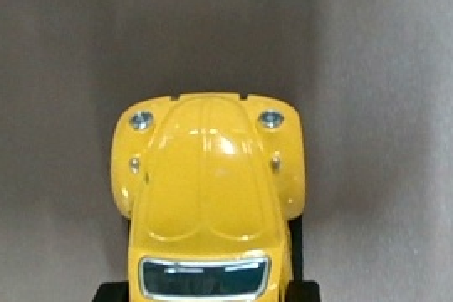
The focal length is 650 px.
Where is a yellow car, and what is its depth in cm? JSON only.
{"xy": [205, 165], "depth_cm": 13.8}
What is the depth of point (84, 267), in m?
0.175
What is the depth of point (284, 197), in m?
0.148
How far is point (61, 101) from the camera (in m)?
0.169
